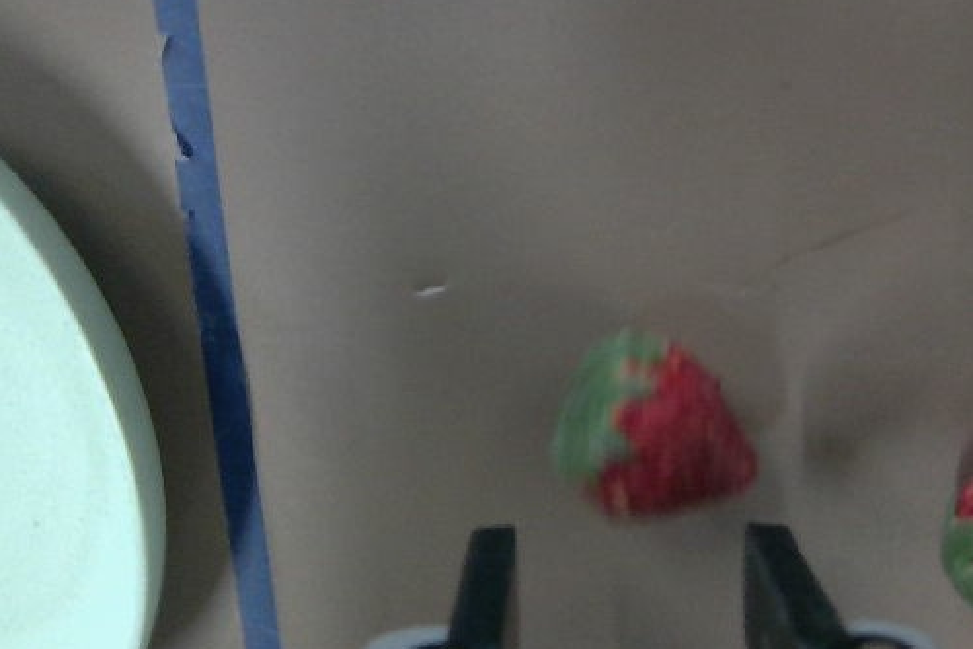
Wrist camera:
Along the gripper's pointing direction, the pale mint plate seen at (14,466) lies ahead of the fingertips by 5 cm.
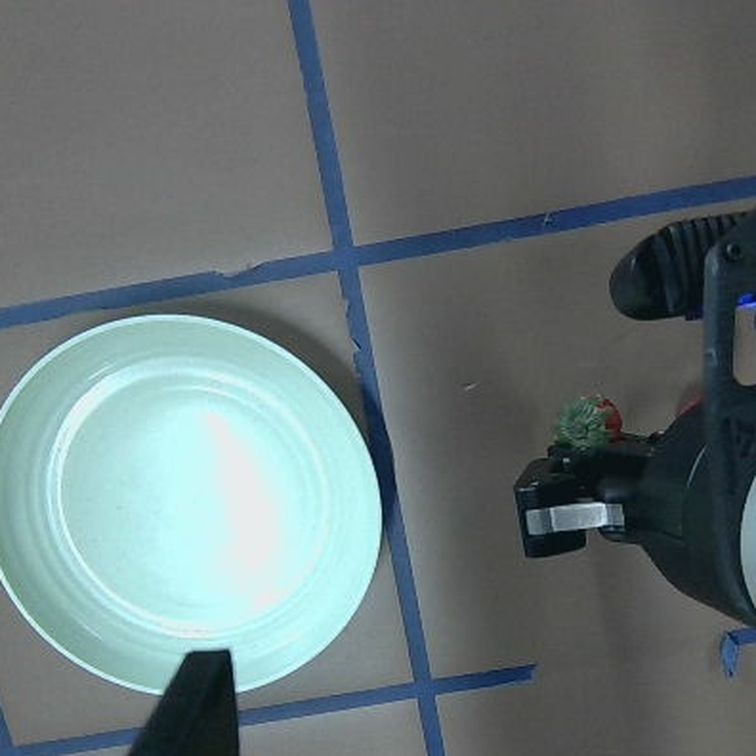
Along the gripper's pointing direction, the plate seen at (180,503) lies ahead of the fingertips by 29 cm.
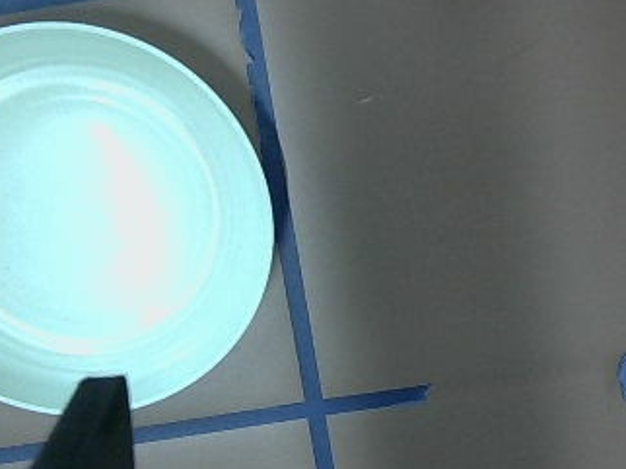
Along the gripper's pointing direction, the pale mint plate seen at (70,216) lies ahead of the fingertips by 29 cm.
